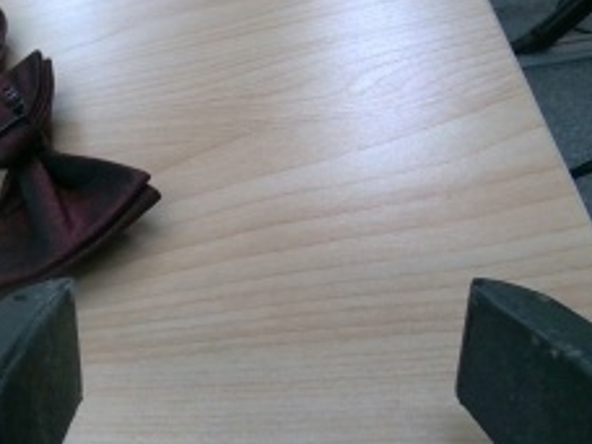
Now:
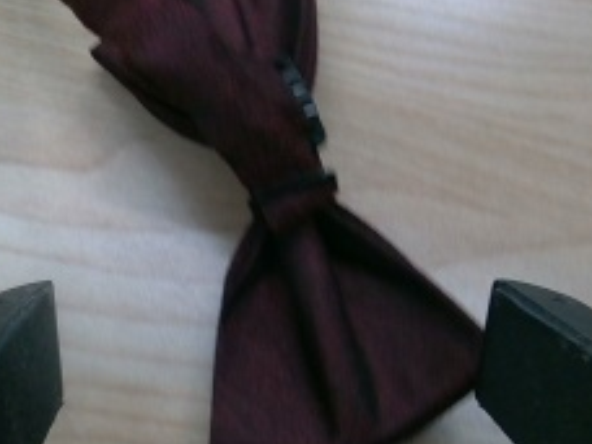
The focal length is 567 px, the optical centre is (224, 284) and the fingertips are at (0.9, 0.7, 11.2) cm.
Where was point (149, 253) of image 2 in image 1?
out of view
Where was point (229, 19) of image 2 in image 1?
out of view
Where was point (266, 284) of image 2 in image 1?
[12, 208]
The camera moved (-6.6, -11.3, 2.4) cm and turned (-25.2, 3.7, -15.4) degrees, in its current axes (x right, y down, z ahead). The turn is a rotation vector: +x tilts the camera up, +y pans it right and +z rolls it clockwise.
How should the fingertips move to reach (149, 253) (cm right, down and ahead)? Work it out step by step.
In image 1: out of view, so can't triangulate
Estimated depth: about 13.4 cm
Right of the camera = (x - centre x) * depth / focal length = (149 - 224) * 13.4 / 567 = -1.8 cm
Down from the camera = (y - centre y) * depth / focal length = (253 - 284) * 13.4 / 567 = -0.7 cm
Offset = (right, down, depth) - fingertips = (-1.8, -0.7, 13.4) - (0.9, 0.7, 11.2) = (-2.7, -1.4, 2.2) cm
Would the fingertips close on that exact spot? no
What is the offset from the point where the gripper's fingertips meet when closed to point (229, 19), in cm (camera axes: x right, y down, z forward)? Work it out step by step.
In image 1: out of view, so can't triangulate
Estimated depth: about 12.0 cm
Right of the camera = (x - centre x) * depth / focal length = (229 - 224) * 12.0 / 567 = 0.1 cm
Down from the camera = (y - centre y) * depth / focal length = (19 - 284) * 12.0 / 567 = -5.6 cm
Offset = (right, down, depth) - fingertips = (0.1, -5.6, 12.0) - (0.9, 0.7, 11.2) = (-0.8, -6.3, 0.8) cm
Would the fingertips close on that exact spot? no
